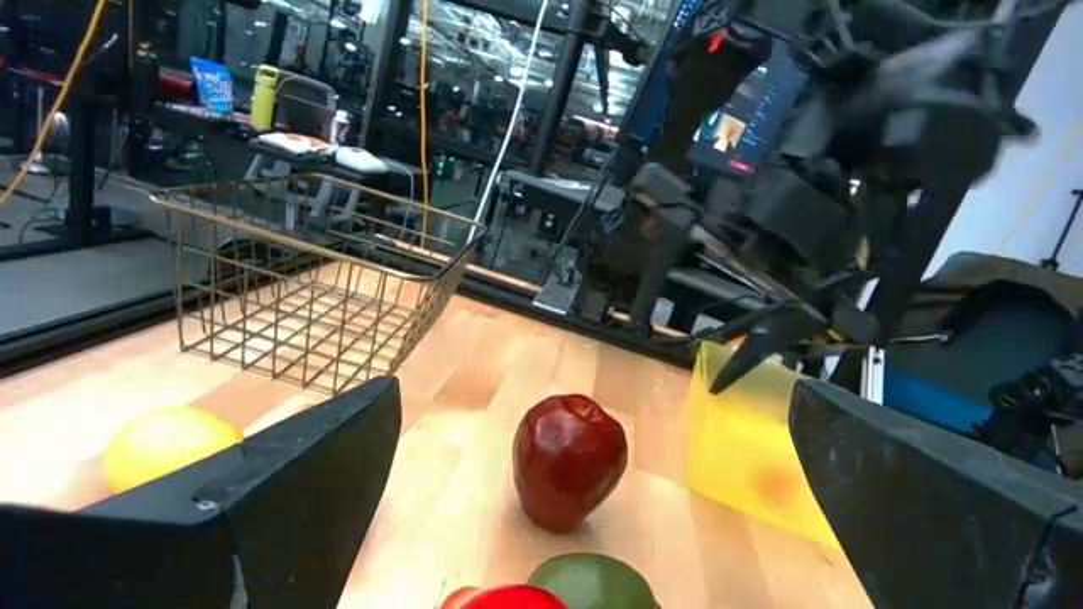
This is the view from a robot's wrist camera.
**Question:** Range to the basket seen at (264, 305)?
**Answer:** 0.548 m

**Question:** Planning a pinch grasp on the apple seen at (569, 450): how wide is it?
**Answer:** 0.079 m

**Question:** What depth would a depth sensor at the camera report for the apple seen at (569, 450)?
**Answer:** 0.337 m

